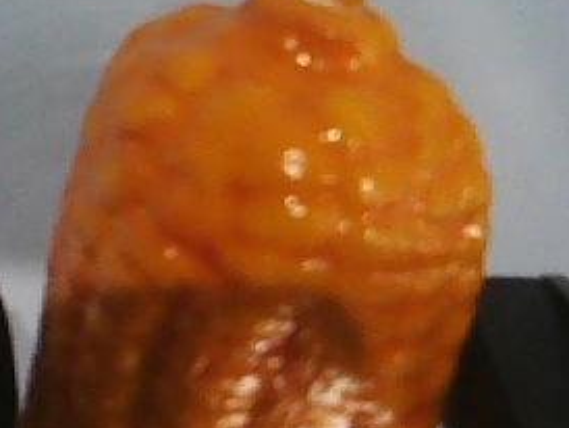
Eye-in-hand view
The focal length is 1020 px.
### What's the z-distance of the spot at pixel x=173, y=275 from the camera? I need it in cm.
around 9.3 cm

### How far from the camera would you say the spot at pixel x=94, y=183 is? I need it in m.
around 0.096 m

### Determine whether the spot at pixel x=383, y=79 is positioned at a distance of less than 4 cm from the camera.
no

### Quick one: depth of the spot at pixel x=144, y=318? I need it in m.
around 0.095 m

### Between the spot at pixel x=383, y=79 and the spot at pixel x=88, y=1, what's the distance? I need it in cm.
around 4.9 cm

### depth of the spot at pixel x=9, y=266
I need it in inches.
around 5.5 in

